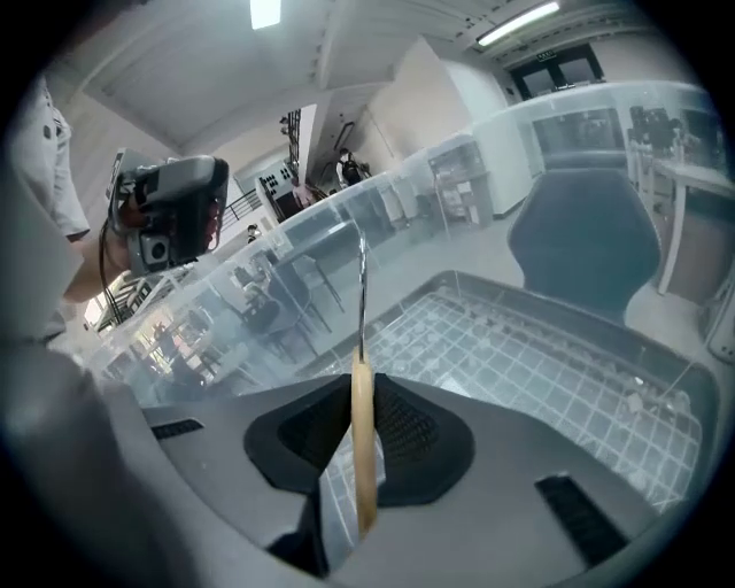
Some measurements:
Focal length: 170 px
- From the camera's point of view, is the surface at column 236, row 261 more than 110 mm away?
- yes
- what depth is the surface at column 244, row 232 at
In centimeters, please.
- 610 cm.
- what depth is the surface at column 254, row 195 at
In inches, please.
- It's roughly 247 in from the lens.
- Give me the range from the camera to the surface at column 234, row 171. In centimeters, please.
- That's 520 cm.
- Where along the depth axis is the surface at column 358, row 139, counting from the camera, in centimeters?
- 349 cm or so.
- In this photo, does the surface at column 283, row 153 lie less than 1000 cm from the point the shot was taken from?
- yes
